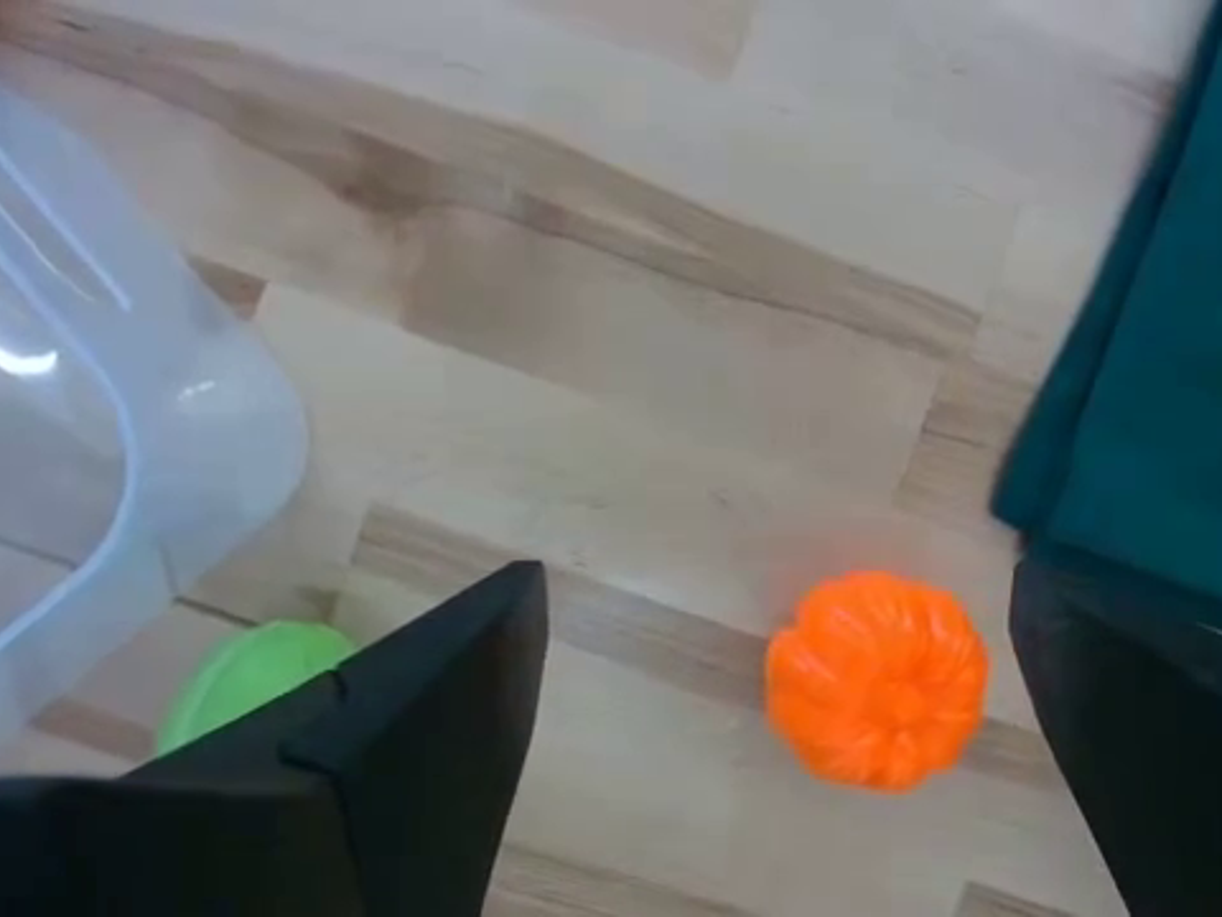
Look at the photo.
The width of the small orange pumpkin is 48 millimetres.
